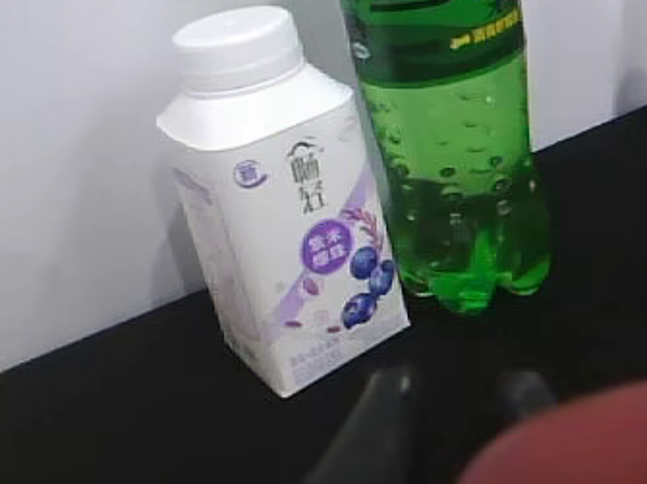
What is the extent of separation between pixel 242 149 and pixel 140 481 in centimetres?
10.7

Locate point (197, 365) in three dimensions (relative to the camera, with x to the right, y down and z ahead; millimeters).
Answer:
(-44, 44, 353)

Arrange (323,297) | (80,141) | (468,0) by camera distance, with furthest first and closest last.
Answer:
(80,141) > (323,297) > (468,0)

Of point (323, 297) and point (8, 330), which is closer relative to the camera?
point (323, 297)

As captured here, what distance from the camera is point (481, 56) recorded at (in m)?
0.29

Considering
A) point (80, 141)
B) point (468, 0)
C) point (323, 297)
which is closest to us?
point (468, 0)

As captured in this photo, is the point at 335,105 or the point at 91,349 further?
the point at 91,349

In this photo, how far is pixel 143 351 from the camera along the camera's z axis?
36.8 cm

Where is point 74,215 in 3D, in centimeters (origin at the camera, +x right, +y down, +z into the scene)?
(-9.2, -1.1, 37.0)

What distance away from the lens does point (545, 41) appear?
1.416ft

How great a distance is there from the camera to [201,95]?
302 mm

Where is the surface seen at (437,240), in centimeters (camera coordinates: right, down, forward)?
(4.0, -0.1, 33.3)

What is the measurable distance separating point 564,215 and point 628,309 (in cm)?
7.3

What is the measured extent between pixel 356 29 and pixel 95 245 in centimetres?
14.0

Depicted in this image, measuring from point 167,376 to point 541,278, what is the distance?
139 millimetres

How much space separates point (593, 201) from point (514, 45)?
116 millimetres

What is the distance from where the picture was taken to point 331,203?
307 mm

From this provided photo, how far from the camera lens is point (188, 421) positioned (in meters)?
0.33

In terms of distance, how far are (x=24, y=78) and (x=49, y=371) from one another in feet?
0.35

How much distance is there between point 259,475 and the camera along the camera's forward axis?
0.966 feet

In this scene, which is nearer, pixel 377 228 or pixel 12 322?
pixel 377 228

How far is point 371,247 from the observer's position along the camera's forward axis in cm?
32.2

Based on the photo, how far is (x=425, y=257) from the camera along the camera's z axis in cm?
33.8
